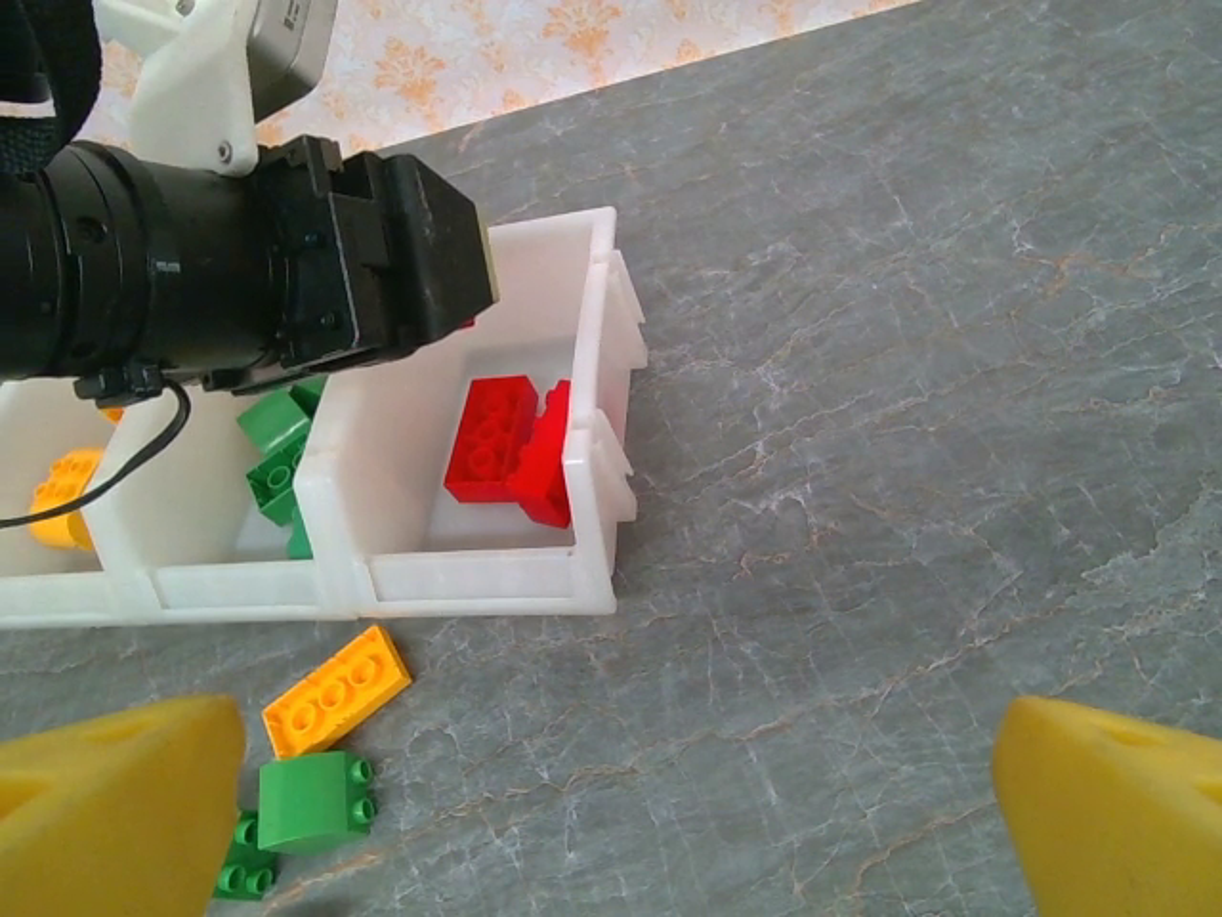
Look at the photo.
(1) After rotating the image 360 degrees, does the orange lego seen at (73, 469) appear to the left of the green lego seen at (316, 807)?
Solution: Yes
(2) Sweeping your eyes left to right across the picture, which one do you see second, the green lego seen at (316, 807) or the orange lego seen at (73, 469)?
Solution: The green lego
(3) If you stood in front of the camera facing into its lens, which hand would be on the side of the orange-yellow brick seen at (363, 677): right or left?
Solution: Right
